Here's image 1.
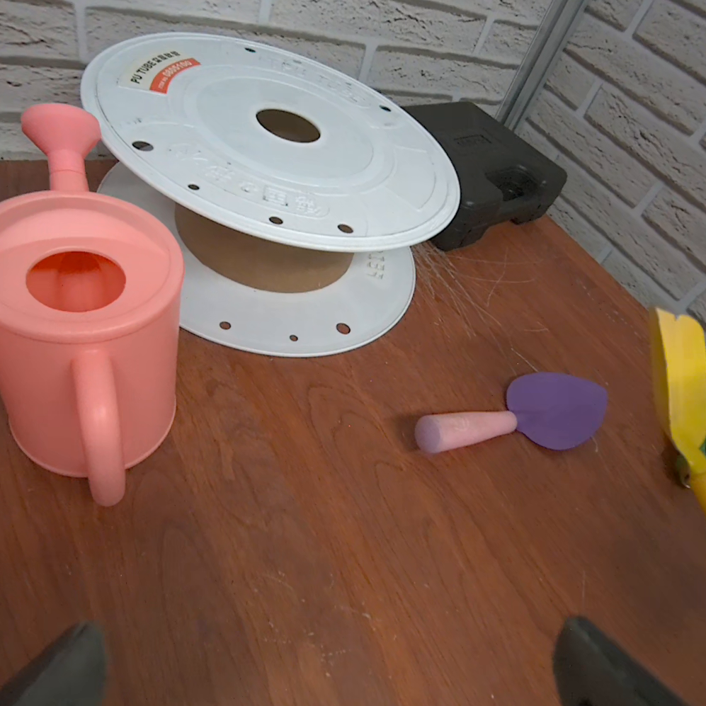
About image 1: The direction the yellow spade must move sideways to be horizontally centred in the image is left.
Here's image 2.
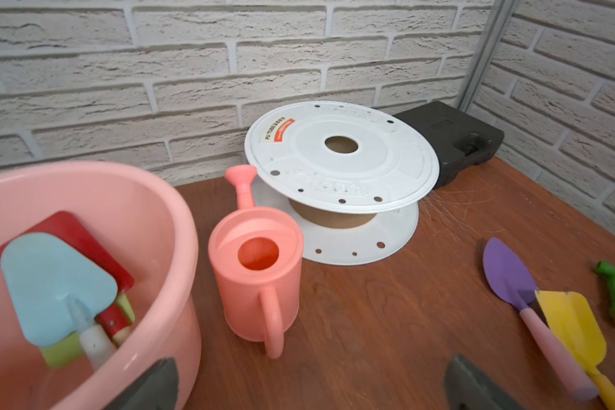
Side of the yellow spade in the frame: right.
